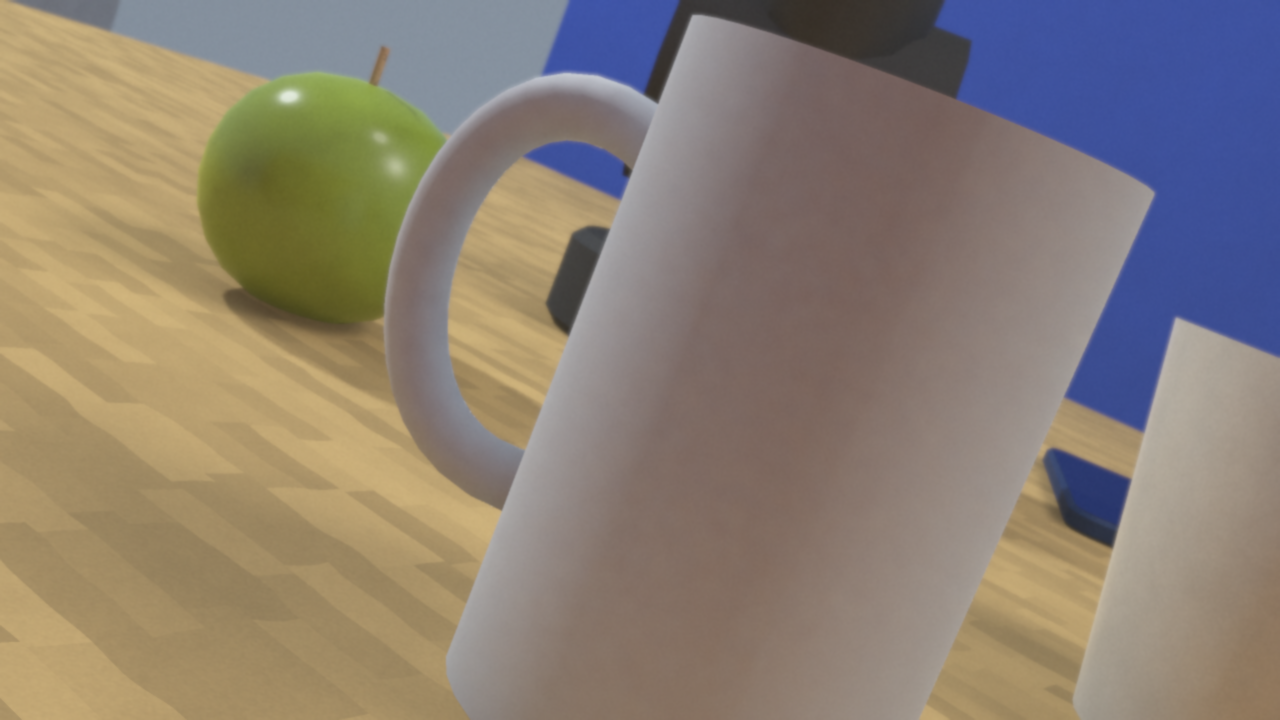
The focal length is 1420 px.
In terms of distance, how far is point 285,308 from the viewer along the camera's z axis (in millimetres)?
358

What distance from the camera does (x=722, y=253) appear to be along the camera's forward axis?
16.9 cm

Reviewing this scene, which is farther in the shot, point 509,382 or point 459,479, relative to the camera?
point 509,382

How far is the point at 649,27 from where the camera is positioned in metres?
1.247

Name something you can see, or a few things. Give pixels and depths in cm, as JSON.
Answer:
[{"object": "mug", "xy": [759, 384], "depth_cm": 16.6}]

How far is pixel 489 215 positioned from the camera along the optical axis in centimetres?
75.6

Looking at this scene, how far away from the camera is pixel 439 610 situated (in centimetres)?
21.8

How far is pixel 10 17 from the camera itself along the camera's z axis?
0.800 m

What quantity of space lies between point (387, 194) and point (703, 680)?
19.9 centimetres

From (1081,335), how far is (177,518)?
0.435ft

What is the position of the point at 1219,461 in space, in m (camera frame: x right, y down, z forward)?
(0.107, 0.019, 0.262)

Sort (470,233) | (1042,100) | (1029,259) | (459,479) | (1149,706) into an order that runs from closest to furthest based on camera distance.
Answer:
1. (1029,259)
2. (459,479)
3. (1149,706)
4. (470,233)
5. (1042,100)

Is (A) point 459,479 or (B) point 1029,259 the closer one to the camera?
(B) point 1029,259

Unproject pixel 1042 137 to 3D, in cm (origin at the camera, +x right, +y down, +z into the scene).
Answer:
(4.6, -2.5, 16.1)

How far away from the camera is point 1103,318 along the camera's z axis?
1.013 metres

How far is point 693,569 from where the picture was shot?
170 mm

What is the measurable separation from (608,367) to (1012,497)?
0.180 feet

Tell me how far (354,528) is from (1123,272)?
2.847 feet
